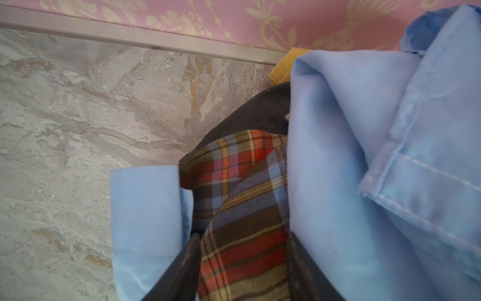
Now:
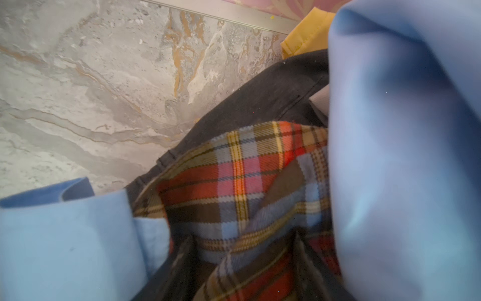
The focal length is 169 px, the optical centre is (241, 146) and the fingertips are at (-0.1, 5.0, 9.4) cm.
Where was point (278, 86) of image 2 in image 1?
[263, 108]
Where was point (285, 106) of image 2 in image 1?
[267, 122]
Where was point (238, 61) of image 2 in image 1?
[236, 88]
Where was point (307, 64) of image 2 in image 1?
[286, 90]
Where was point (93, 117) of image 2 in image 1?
[137, 132]
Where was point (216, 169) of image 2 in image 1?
[212, 164]
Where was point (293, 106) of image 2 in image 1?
[273, 122]
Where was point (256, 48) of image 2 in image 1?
[251, 77]
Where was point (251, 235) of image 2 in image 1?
[230, 205]
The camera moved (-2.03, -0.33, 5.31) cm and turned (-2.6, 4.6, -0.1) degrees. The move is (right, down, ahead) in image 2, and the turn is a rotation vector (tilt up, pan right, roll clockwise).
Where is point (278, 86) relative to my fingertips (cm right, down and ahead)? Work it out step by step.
In image 1: (263, 108)
Lens distortion: small
Without the rotation = (263, 108) rotated by (2.6, -4.6, 0.1) degrees = (250, 100)
Disparity in x = 250 - 278 = -28 px
Pixels from centre = 250 - 241 = 9 px
Depth = (focal length · move right - pixels from centre · move ahead) / disparity = (169 · (-2.03) - 9 · 5.31) / (-28) = (-343.07 - 47.79) / (-28) = -390.86 / (-28) = 14.0 cm
Right of the camera ≈ 3.1 cm
Down from the camera ≈ -4.7 cm
Offset = (right, down, depth) - fingertips = (3.1, -4.7, 14.0) - (-0.1, 5.0, 9.4) = (3.2, -9.7, 4.6) cm
Would closing now pinch that exact spot? no
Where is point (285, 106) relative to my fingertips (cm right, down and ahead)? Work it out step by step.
In image 1: (267, 122)
Lens distortion: small
Without the rotation = (267, 122) rotated by (2.6, -4.6, 0.1) degrees = (253, 114)
Disparity in x = 253 - 285 = -32 px
Pixels from centre = 253 - 241 = 12 px
Depth = (focal length · move right - pixels from centre · move ahead) / disparity = (169 · (-2.03) - 12 · 5.31) / (-32) = (-343.07 - 63.72) / (-32) = -406.79 / (-32) = 12.7 cm
Right of the camera ≈ 3.3 cm
Down from the camera ≈ -2.8 cm
Offset = (right, down, depth) - fingertips = (3.3, -2.8, 12.7) - (-0.1, 5.0, 9.4) = (3.4, -7.8, 3.3) cm
Would closing now pinch that exact spot? no
